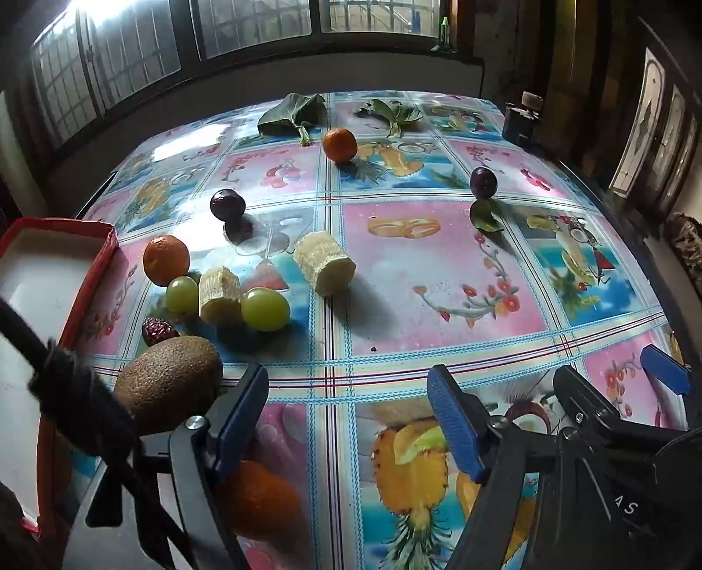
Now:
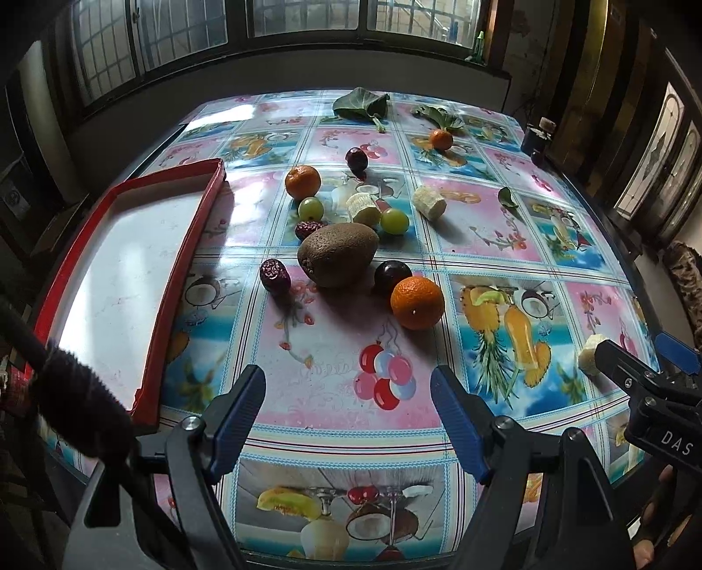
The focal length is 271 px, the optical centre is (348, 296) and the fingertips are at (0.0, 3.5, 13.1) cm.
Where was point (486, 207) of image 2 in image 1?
[449, 239]
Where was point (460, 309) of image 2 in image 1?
[368, 476]
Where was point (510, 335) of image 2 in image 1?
[464, 506]
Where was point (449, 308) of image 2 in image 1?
[346, 476]
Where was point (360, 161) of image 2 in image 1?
[231, 207]
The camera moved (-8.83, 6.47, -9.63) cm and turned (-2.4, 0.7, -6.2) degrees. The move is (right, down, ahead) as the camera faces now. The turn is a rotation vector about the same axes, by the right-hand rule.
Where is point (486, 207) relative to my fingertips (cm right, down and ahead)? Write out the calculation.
Same point in image 1: (449, 239)
Lens distortion: too large to triangulate
Estimated depth ≈ 27.7 cm
Right of the camera ≈ 16.3 cm
Down from the camera ≈ -10.5 cm
From the fingertips = (right, down, depth) - fingertips = (16.3, -10.5, 27.7) - (0.0, 3.5, 13.1) = (16.3, -14.0, 14.6) cm
Between the fingers? no
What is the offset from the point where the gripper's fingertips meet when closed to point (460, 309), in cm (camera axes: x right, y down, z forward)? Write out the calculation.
Same point in image 1: (368, 476)
Lens distortion: too large to triangulate
Estimated depth ≈ 19.9 cm
Right of the camera ≈ 8.8 cm
Down from the camera ≈ 1.0 cm
From the fingertips = (right, down, depth) - fingertips = (8.8, 1.0, 19.9) - (0.0, 3.5, 13.1) = (8.8, -2.5, 6.8) cm
Between the fingers? no
